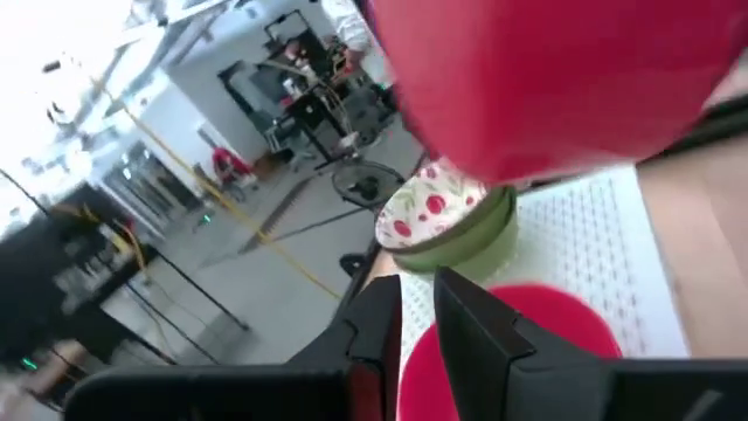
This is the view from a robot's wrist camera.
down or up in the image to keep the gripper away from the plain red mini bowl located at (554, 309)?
up

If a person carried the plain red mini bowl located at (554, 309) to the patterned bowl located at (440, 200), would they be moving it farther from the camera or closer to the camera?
farther

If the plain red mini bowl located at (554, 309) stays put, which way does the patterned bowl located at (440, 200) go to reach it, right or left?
right

